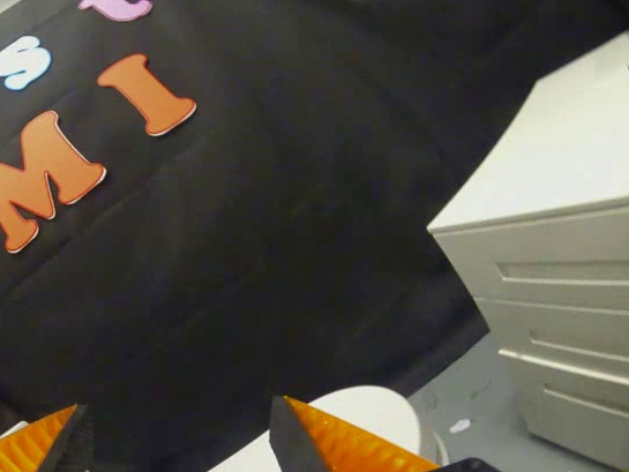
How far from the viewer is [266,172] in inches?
45.48

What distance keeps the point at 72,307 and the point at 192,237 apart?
450mm

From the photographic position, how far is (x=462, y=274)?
1.894 feet

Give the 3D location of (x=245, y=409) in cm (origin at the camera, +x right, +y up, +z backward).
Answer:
(-19.2, -65.7, -112.4)

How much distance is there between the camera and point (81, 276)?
954mm

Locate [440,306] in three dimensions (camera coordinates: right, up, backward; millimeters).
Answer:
(482, -277, -1334)

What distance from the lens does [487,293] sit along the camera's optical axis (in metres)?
0.550

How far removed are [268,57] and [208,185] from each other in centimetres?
56.1

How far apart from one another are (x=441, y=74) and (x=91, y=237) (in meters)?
1.285

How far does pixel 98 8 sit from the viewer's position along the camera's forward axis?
3.256ft

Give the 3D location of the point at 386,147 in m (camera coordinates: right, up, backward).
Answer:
(0.257, 0.336, -1.241)

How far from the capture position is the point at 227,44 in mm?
1137

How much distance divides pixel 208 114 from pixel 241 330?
78.2 centimetres

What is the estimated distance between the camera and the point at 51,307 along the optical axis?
917 millimetres

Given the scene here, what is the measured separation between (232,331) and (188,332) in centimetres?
13.6

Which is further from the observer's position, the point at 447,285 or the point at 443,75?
the point at 447,285

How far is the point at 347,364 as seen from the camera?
48.55 inches

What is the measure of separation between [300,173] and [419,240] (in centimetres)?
48.9

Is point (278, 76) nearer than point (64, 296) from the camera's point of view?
No

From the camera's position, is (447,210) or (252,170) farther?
(252,170)

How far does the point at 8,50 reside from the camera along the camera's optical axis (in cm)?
87.1
